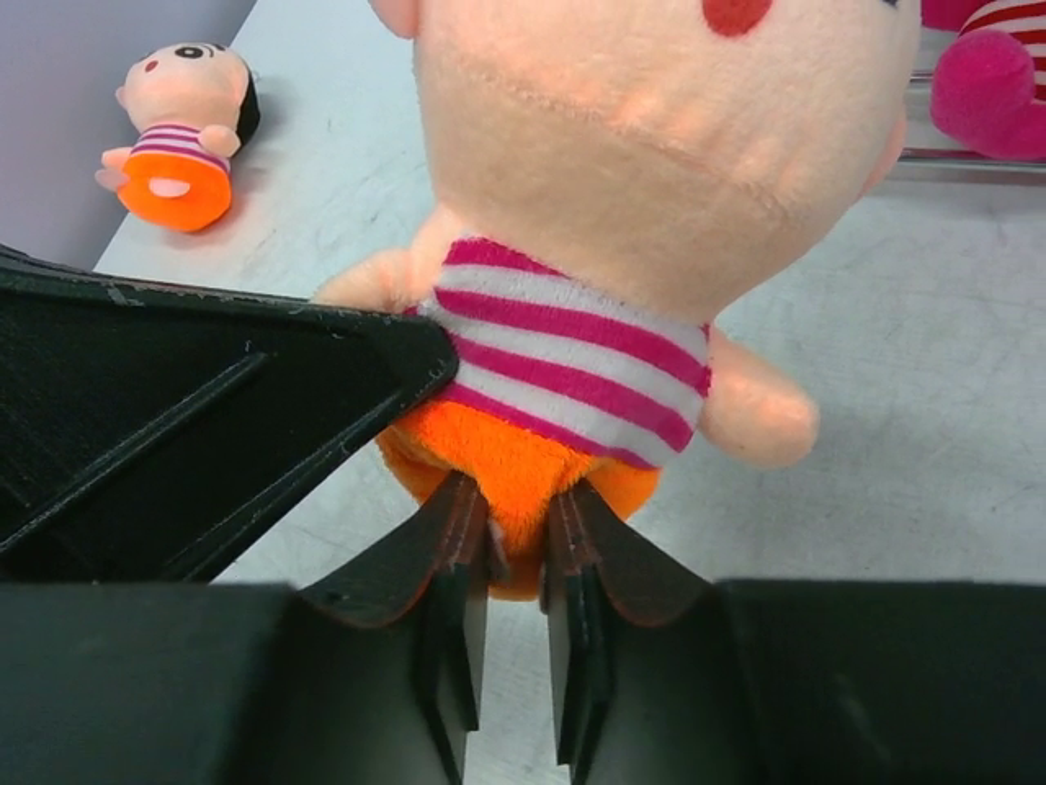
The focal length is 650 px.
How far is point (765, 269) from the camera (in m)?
0.120
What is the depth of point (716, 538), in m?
0.328
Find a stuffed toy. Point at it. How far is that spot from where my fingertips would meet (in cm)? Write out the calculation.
Where the fingertips would meet: pixel (507, 471), depth ≈ 14.9 cm
Stuffed toy: pixel (187, 97), depth ≈ 52.7 cm
Ahead = object depth - fingertip depth = 52.7 - 14.9 = 37.8 cm
Right of the fingertips ≈ -27.3 cm
Down from the fingertips ≈ -26.1 cm
Straight-line distance = sqrt(ahead^2 + right^2 + down^2) = sqrt(37.8^2 + (-27.3)^2 + (-26.1)^2) = 53.4 cm
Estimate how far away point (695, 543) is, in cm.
33.1
